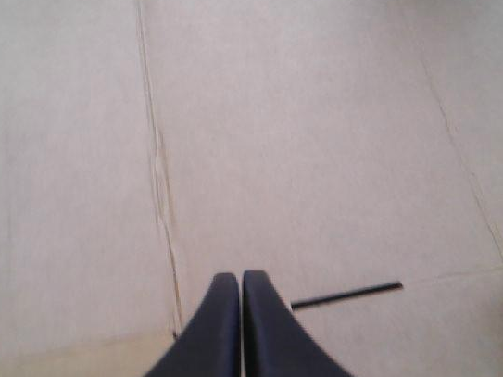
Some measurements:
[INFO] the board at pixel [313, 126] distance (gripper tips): 21.3 centimetres
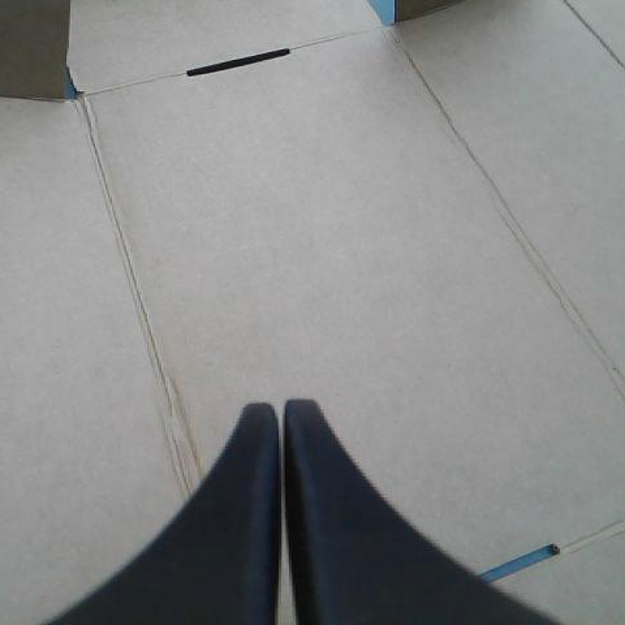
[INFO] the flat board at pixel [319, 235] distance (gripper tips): 26.2 centimetres
